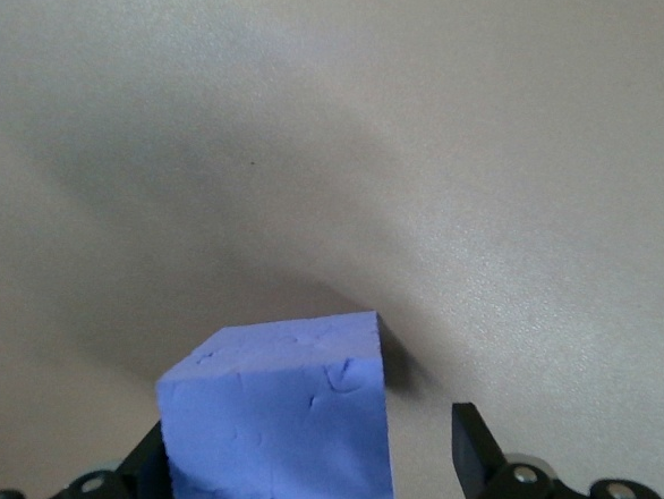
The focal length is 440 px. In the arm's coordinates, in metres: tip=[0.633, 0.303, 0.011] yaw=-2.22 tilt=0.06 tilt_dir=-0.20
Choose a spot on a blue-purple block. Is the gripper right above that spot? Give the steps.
Blue-purple block: pixel (273, 409)
Going straight down, the gripper lands at: (323, 409)
Error right in the image ≈ -0.008 m
Error up in the image ≈ 0.023 m
Image right, in the arm's axes = (cos(yaw), sin(yaw)) = (cos(-2.22), sin(-2.22)) = (-0.605, -0.797)
Image up, in the arm's axes = (-sin(yaw), cos(yaw)) = (0.797, -0.605)
Move = error right × image right + error up × image up = -0.008 × (-0.605, -0.797) + 0.023 × (0.797, -0.605) = (0.023, -0.008) m
Goal = tip + move = (0.633, 0.303) + (0.023, -0.008) = (0.656, 0.295) m
Length of the move = √(0.023² + (-0.008)²) = 0.024 m
Lined up (within 0.02 m)? 0.024 ≥ 0.02, so no
